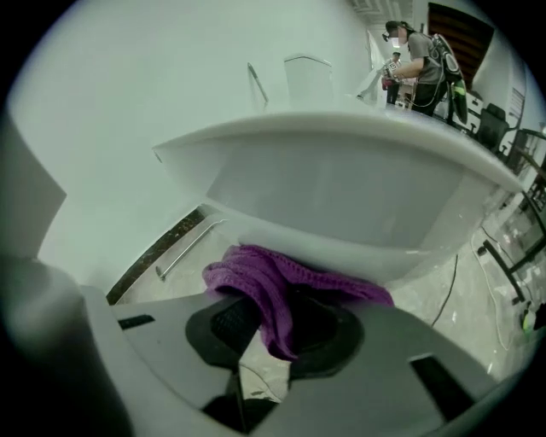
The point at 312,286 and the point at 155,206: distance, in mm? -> About 825 millimeters
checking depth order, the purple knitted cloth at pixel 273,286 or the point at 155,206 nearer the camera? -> The purple knitted cloth at pixel 273,286
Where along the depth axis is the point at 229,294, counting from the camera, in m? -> About 0.080 meters
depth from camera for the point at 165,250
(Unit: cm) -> About 65.7 centimeters
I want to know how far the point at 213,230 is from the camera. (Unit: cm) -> About 70.8 centimeters
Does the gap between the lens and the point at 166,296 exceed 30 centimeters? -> Yep
